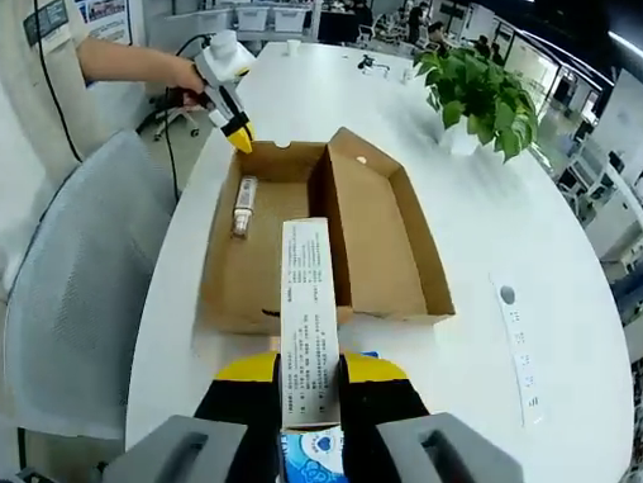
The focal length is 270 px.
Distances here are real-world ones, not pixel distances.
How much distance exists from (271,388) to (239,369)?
0.059 ft

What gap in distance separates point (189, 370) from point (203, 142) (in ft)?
6.302

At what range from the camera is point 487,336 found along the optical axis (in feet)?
1.136

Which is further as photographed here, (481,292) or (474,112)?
(474,112)

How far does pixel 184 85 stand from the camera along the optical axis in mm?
314

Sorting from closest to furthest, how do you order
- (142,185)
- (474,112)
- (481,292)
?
(142,185) < (481,292) < (474,112)

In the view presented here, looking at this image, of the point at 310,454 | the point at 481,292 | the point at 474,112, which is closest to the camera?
the point at 310,454

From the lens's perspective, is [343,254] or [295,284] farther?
[343,254]

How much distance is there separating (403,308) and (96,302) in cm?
40.9

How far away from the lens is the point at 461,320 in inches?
14.20

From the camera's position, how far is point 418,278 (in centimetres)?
38.2

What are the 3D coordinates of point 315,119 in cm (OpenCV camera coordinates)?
(-1.3, -32.2, 65.5)

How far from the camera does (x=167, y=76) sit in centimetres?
29.8

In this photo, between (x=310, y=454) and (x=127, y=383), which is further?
(x=127, y=383)

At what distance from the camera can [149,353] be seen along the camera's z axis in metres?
0.271

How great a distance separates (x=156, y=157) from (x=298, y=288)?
2.042m

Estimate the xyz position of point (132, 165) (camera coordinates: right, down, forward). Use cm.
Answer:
(-30.3, -12.2, 33.7)

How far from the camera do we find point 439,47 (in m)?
4.190

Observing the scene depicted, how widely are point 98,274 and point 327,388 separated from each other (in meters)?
0.355

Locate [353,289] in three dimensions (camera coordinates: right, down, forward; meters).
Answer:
(0.034, 0.050, 0.274)

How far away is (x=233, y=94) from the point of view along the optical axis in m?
0.387

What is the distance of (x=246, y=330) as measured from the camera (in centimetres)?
29.5

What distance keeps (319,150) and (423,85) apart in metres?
0.987
